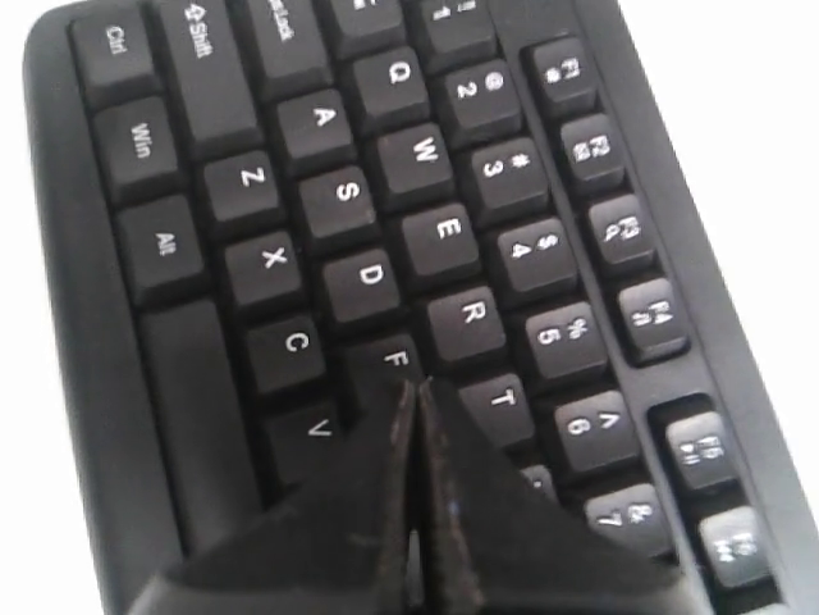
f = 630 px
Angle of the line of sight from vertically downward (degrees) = 8
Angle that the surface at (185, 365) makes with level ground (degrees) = 6
